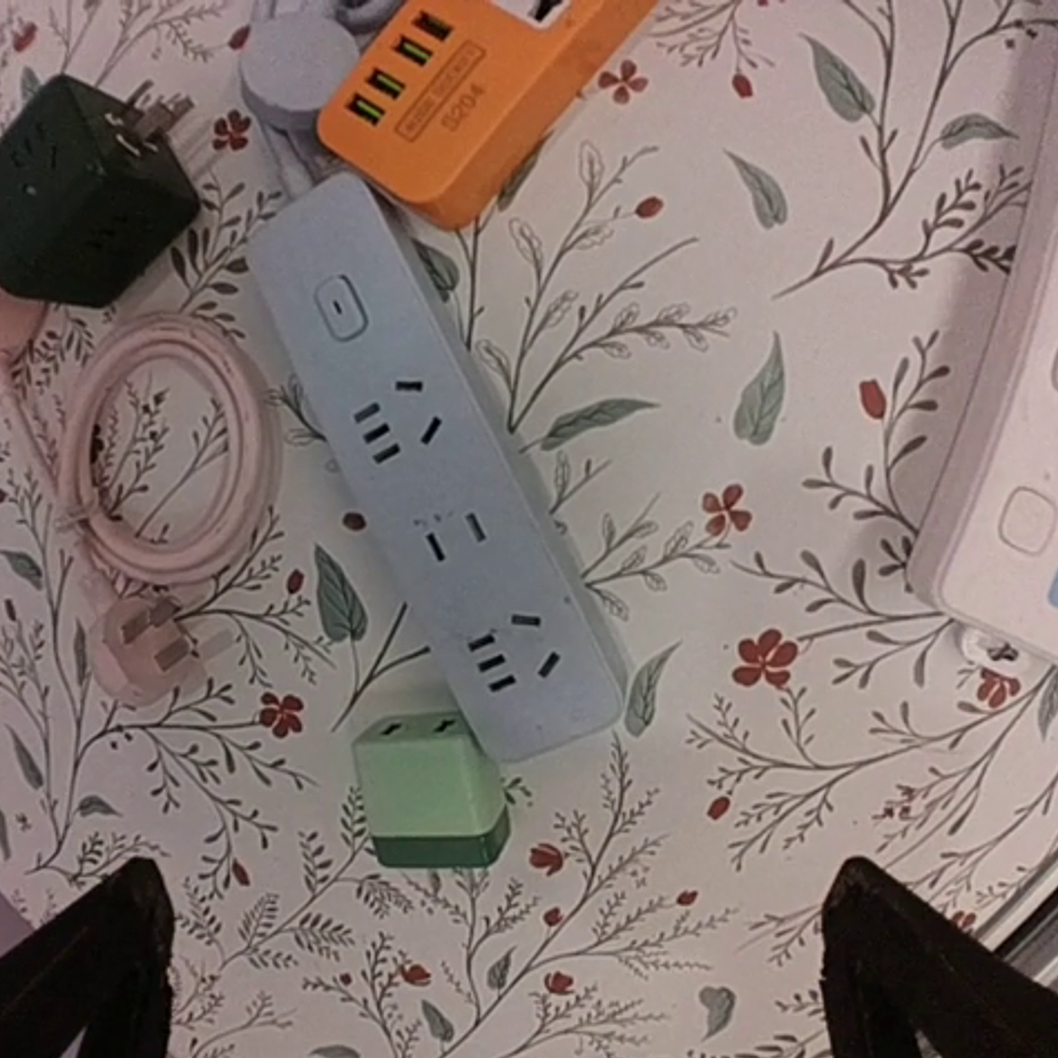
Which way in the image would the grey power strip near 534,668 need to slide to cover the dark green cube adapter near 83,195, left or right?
left
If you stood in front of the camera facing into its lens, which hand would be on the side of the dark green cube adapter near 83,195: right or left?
right
